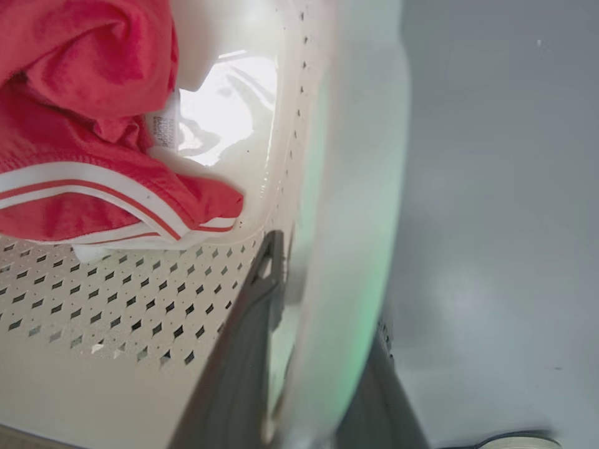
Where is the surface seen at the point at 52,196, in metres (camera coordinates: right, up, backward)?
(-0.145, 0.016, -0.174)

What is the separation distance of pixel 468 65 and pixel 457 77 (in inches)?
0.48

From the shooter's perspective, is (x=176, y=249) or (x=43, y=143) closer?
(x=43, y=143)

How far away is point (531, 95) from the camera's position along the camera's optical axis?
0.27 m

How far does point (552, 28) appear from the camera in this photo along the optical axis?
0.24 metres

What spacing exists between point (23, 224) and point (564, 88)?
1.367 ft

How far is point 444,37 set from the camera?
0.25 meters

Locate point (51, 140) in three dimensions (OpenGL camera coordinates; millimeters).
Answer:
(-136, 46, -162)

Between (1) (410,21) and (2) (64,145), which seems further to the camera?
(1) (410,21)

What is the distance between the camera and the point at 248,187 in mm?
233

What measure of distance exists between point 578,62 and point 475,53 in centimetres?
9.0

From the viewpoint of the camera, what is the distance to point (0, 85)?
0.14m

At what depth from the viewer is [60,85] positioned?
0.15 meters

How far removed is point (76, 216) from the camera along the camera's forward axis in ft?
0.61

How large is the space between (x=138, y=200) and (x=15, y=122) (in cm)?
7.2

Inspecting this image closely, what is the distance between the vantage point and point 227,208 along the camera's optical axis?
0.755 feet

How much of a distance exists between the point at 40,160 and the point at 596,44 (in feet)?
1.36

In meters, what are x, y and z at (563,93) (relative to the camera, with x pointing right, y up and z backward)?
(0.231, 0.115, -0.264)

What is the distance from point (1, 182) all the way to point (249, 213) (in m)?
0.15

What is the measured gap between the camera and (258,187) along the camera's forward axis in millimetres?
232
